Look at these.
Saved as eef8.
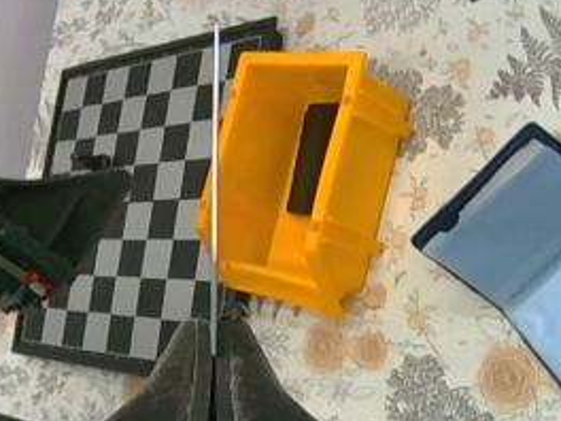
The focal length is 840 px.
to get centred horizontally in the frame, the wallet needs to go left.
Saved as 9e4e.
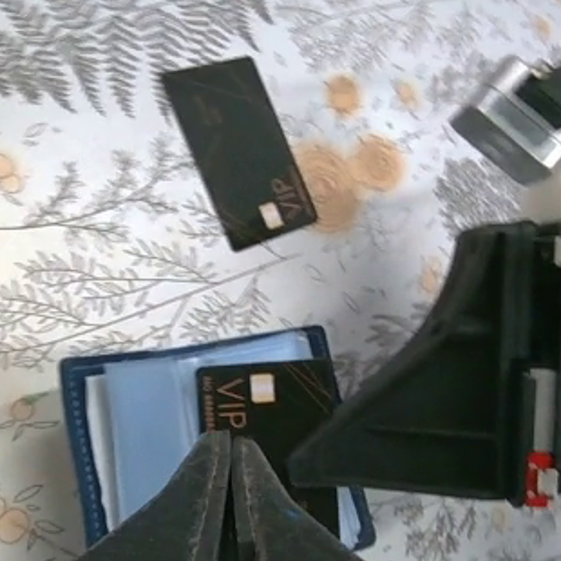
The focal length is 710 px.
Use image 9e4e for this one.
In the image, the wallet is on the left.
